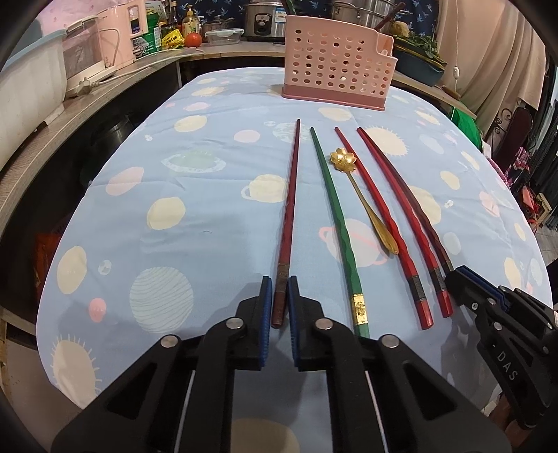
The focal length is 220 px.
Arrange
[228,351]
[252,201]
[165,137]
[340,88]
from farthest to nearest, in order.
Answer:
[340,88] > [165,137] > [252,201] > [228,351]

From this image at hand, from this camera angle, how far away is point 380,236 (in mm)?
152

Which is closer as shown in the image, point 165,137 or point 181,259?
point 181,259

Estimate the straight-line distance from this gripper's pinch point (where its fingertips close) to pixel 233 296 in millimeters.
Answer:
30

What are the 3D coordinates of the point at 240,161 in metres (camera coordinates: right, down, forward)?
(-0.038, -0.063, 0.198)

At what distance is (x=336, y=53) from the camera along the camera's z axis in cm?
23.6

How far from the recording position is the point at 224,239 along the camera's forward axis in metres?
0.15

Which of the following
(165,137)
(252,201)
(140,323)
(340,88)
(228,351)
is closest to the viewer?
(228,351)

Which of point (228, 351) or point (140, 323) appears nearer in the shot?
point (228, 351)

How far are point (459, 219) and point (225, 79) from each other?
49.2 centimetres

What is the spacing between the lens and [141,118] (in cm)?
49.4

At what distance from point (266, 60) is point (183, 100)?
358 mm

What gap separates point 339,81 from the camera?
0.28 metres

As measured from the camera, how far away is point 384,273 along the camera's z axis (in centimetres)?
13.6

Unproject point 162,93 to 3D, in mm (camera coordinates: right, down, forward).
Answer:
(-371, -420, 507)

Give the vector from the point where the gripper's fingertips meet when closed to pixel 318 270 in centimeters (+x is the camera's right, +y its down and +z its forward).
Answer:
(2.6, -0.6, 0.6)

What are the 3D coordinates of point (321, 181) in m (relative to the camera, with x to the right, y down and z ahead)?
(0.038, -0.040, 0.187)

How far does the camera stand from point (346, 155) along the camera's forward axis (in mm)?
197

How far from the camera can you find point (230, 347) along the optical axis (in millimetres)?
66

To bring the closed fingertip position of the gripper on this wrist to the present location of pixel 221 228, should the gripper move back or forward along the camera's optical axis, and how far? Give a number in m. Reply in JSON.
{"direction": "forward", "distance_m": 0.022}

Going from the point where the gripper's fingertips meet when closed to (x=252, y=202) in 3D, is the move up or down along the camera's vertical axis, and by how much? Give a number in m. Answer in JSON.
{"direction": "up", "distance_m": 0.054}

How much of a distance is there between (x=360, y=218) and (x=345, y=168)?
0.06 meters

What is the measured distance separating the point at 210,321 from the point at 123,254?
3.49 inches

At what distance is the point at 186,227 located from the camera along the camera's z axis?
0.15 metres

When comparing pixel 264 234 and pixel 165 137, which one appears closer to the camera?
pixel 264 234

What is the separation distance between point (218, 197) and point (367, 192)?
0.13 metres

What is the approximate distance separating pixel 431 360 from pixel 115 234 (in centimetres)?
25.9
